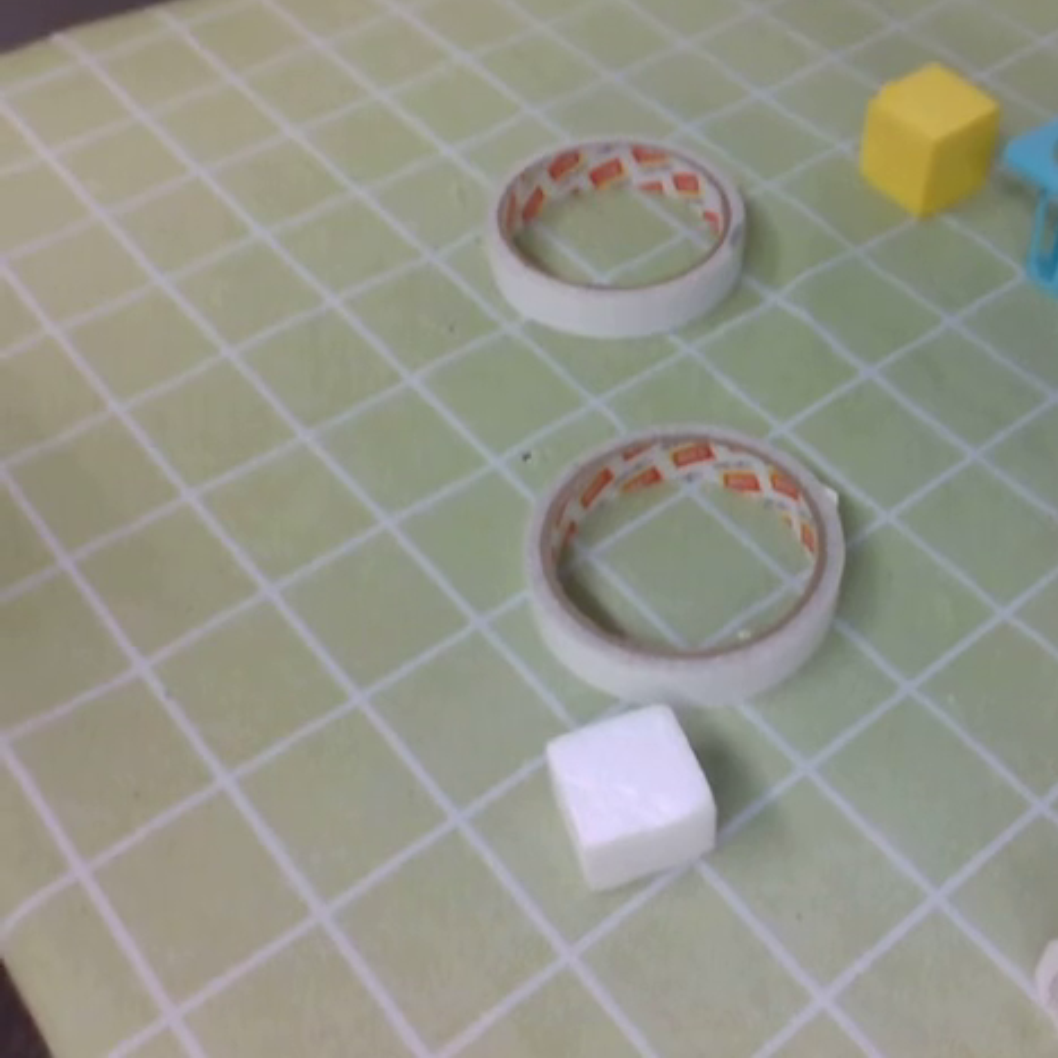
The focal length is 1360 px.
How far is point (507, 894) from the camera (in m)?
0.361
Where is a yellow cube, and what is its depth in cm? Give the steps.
Position in the image: (928, 132)
Endpoints: (890, 197), (969, 79)
Apparent size = √((969 − 890)² + (197 − 79)²) = 142 px
Real size ≈ 5.4 cm
Depth = focal length × real size / apparent size = 1360 × 5.4 / 142 = 51.7 cm
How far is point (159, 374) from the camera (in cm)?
48.4
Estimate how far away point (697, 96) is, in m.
0.598
